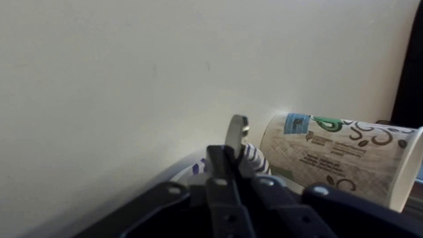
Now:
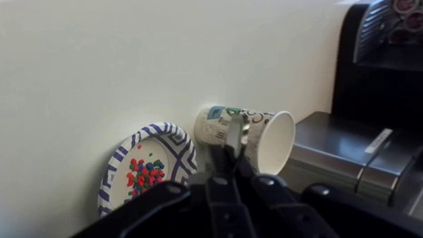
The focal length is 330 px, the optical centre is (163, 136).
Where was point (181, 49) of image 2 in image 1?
[258, 23]
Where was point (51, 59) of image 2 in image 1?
[53, 19]
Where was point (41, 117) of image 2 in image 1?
[31, 136]
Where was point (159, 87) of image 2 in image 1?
[223, 82]
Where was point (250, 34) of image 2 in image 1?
[336, 11]
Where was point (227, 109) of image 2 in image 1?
[316, 119]
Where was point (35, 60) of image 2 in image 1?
[19, 18]
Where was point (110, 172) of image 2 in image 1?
hidden
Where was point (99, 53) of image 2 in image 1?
[141, 17]
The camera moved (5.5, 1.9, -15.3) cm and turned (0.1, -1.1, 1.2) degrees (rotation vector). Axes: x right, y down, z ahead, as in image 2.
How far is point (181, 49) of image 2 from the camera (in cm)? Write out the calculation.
Match in image 1: (258, 23)
Lens distortion: small
With the camera's turn undone = (258, 23) rotated by (-0.1, 1.1, -1.2) degrees = (262, 21)
Disparity in x = 262 − 181 = 81 px
Pixels from centre = 262 − 163 = 99 px
Depth = (focal length × move right − pixels from centre × move ahead) / disparity = (330 × 5.5 − 99 × (-15.3)) / 81 = (1815 − (-1514.7)) / 81 = 3329.7 / 81 = 41.1 cm
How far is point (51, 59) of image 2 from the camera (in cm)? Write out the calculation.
Match in image 1: (53, 19)
Lens distortion: small
With the camera's turn undone = (53, 19) rotated by (-0.1, 1.1, -1.2) degrees = (58, 23)
Disparity in y = 23 − 59 = -36 px
Pixels from centre = 23 − 136 = -113 px
Depth = (focal length × move down − pixels from centre × move ahead) / disparity = (330 × 1.9 − (-113) × (-15.3)) / (-36) = (627 − 1728.9) / (-36) = -1101.9 / (-36) = 30.6 cm
